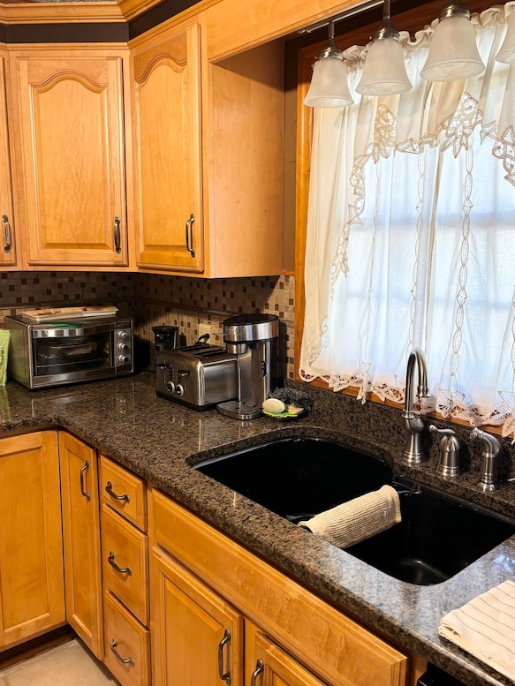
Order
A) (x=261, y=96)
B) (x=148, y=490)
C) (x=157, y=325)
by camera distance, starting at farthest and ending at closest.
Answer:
(x=157, y=325) > (x=261, y=96) > (x=148, y=490)

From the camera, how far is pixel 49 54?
2148 millimetres

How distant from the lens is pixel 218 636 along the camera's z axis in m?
1.37

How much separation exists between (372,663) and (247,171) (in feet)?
4.90

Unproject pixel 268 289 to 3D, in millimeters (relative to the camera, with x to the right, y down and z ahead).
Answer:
(42, -198, 2114)

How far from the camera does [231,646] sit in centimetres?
133

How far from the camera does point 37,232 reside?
2.26 metres

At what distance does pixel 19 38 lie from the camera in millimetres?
2140

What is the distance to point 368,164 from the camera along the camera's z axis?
1.67 meters

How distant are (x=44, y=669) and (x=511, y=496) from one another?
5.73 feet

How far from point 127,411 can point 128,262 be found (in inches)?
24.4

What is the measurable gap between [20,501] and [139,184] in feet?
3.97

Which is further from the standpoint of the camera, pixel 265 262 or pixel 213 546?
pixel 265 262

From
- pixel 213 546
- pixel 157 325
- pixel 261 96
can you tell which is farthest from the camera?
pixel 157 325

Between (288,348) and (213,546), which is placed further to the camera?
(288,348)

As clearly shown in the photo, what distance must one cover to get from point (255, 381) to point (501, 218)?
0.96 meters

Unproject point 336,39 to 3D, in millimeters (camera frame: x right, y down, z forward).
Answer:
(239, -924, 1735)

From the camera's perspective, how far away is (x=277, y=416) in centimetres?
191

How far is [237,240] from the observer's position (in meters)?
1.95

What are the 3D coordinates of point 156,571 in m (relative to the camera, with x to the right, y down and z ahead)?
(-0.28, 0.63, 1.61)

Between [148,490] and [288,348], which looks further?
[288,348]

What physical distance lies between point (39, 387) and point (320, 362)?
1.13 metres

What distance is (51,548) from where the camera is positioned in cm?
208
